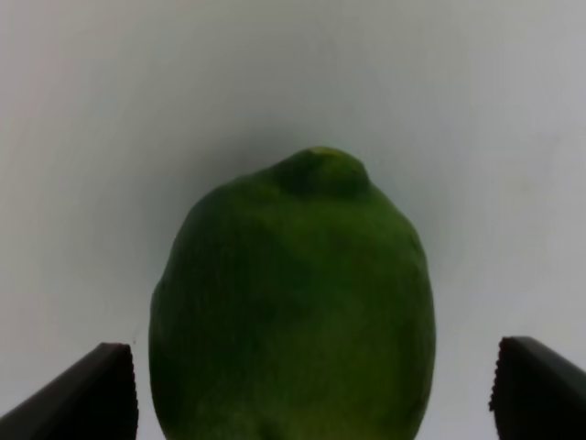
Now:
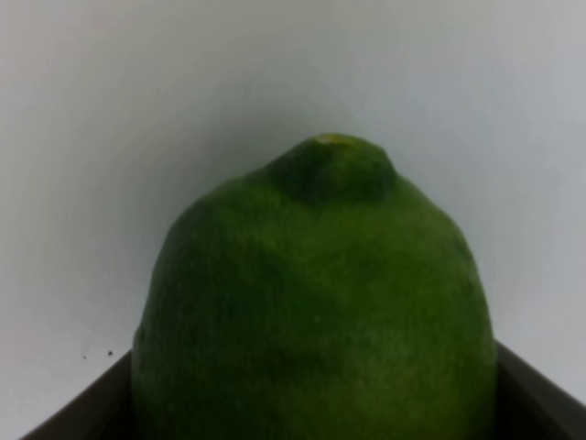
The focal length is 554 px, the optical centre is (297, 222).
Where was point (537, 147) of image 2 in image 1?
[507, 165]
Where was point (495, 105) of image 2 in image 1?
[472, 132]
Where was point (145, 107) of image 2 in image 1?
[188, 138]
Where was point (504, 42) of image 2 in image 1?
[476, 81]
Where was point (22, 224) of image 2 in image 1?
[86, 234]
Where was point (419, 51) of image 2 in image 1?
[408, 90]
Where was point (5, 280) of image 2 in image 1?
[70, 281]
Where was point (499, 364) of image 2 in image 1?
on the gripper
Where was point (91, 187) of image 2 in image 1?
[143, 203]
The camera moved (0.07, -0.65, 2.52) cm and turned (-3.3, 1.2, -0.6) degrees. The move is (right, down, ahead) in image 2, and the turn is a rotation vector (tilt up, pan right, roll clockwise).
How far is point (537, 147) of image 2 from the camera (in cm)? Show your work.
In image 1: (507, 165)
Lens distortion: small
Without the rotation = (507, 165) rotated by (3.3, -1.2, 0.6) degrees = (496, 135)
Parallax in x = 496 - 537 = -41 px
Pixels from centre = 496 - 297 = 199 px
Depth = (focal length × move right - pixels from centre × move ahead) / parallax = (554 × 0.07 - 199 × 2.52) / (-41) = (38.78 - 501.48) / (-41) = -462.7 / (-41) = 11.3 cm
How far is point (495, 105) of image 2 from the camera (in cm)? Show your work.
In image 1: (472, 132)
Lens distortion: small
Without the rotation = (472, 132) rotated by (3.3, -1.2, 0.6) degrees = (462, 101)
Parallax in x = 462 - 495 = -33 px
Pixels from centre = 462 - 297 = 165 px
Depth = (focal length × move right - pixels from centre × move ahead) / parallax = (554 × 0.07 - 165 × 2.52) / (-33) = (38.78 - 415.8) / (-33) = -377.02 / (-33) = 11.4 cm
